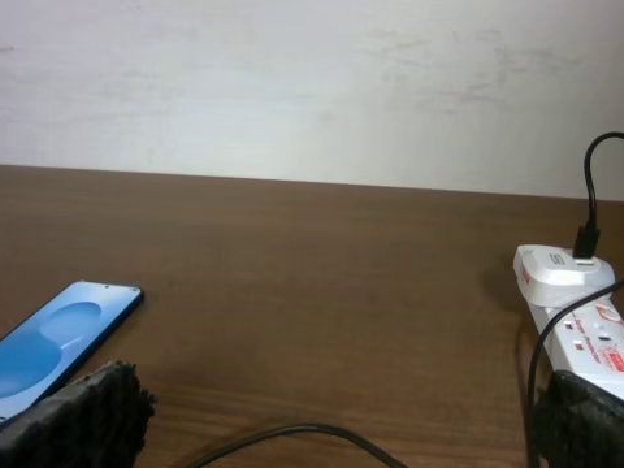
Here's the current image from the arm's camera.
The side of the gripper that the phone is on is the left.
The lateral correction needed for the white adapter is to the right.
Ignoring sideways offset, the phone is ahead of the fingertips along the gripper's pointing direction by 0.165 meters.
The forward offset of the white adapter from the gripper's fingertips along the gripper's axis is 0.176 meters.
